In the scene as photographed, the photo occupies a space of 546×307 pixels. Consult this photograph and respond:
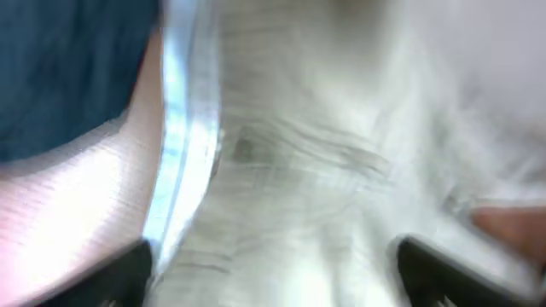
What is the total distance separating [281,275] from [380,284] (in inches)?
5.53

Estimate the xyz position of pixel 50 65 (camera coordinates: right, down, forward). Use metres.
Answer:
(-0.119, -0.047, 0.145)

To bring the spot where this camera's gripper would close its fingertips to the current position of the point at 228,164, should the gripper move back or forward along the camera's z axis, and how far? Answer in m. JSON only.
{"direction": "forward", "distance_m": 0.135}

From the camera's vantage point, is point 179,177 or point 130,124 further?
point 179,177

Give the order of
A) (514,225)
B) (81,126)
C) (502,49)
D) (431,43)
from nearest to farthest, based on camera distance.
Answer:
1. (81,126)
2. (431,43)
3. (502,49)
4. (514,225)

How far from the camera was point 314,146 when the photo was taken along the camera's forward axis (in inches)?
9.92

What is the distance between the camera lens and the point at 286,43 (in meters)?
0.22

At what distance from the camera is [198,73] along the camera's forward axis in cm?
20.3

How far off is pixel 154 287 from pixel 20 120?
0.17 metres

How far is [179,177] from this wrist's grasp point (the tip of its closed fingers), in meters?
0.15

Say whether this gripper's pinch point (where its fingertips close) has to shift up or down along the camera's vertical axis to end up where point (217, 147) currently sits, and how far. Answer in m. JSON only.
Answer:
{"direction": "up", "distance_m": 0.039}

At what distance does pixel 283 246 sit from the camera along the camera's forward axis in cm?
27.4

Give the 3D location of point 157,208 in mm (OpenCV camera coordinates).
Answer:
(-95, 44, 222)

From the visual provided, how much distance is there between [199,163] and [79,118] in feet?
0.28

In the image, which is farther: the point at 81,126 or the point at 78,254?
the point at 78,254

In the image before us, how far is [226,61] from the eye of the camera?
20.7cm

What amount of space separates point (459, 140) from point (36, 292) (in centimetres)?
42.2

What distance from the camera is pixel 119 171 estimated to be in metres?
0.20

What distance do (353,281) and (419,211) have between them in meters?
0.11

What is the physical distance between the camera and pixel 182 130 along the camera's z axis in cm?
21.1

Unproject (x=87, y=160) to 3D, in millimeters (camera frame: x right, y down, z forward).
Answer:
(-134, 5, 196)

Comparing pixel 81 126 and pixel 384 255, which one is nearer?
pixel 81 126

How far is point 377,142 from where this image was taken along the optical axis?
274mm

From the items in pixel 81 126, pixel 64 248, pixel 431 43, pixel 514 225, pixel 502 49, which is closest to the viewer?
pixel 81 126

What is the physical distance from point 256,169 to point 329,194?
82 millimetres

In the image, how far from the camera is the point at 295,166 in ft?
0.83

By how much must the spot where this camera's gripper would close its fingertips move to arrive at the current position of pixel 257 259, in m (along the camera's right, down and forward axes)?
(-0.017, 0.069, 0.173)
